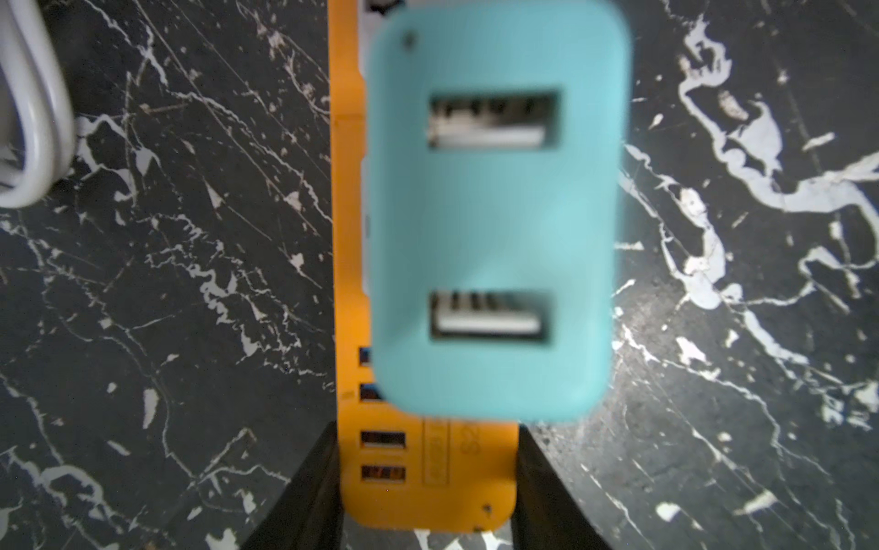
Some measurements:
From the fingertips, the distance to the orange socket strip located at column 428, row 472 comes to 0.7in.
